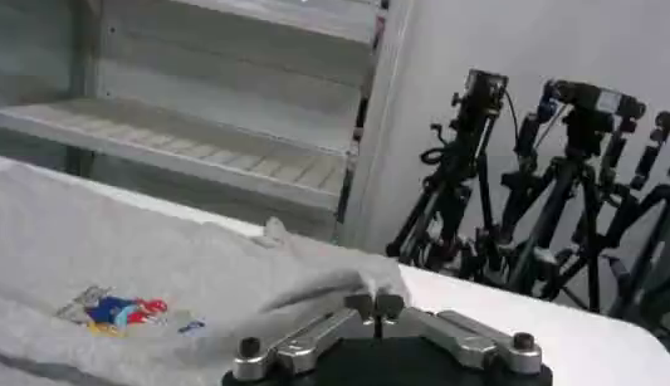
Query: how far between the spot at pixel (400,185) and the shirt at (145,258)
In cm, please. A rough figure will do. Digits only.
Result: 103
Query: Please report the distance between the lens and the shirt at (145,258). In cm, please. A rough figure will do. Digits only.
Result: 45
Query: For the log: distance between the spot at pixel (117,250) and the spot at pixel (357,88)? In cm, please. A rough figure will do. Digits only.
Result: 92
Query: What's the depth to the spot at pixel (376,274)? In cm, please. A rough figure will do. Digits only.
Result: 50
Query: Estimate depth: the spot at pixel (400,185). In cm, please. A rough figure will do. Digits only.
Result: 138
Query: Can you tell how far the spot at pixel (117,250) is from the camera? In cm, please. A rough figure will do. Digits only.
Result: 45
